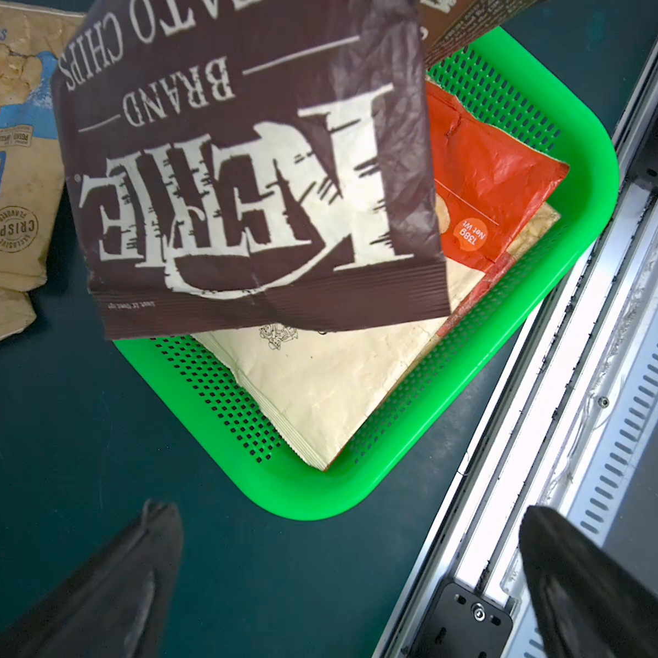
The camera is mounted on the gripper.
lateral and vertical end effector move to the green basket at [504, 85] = 12.9 cm right / 11.2 cm up.
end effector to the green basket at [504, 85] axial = 29.7 cm.
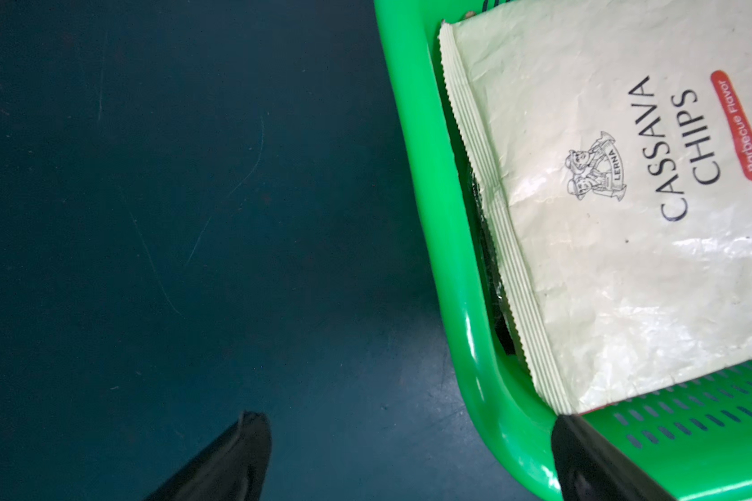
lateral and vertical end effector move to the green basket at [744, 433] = 13.5 cm right / 2.5 cm down.
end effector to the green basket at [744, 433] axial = 1.7 cm.
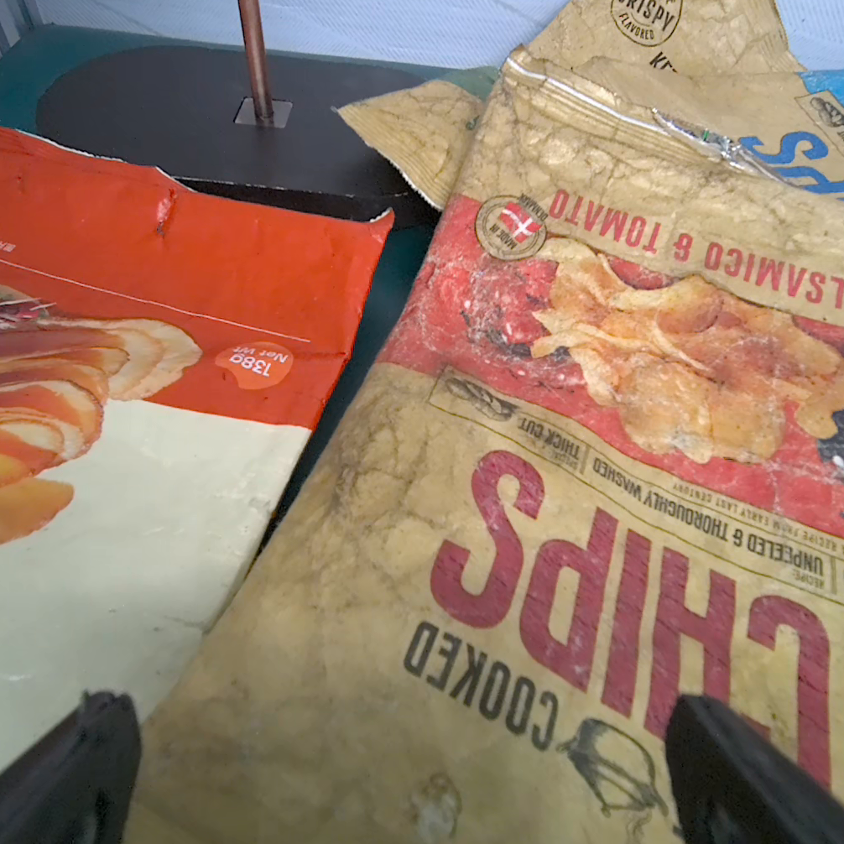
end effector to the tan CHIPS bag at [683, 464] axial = 8.9 cm.
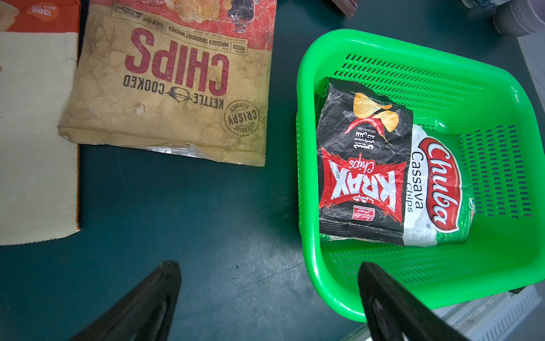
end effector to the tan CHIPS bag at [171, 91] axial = 16.9 cm.
